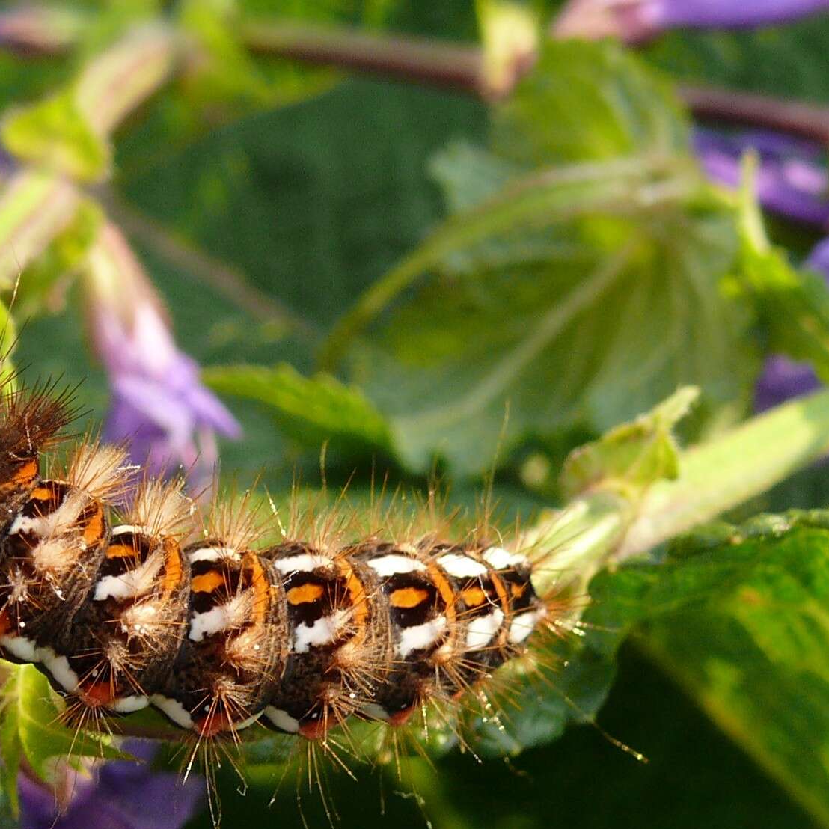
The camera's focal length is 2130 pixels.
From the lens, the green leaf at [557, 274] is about 4.0 in away.
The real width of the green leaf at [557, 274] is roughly 0.7 in.
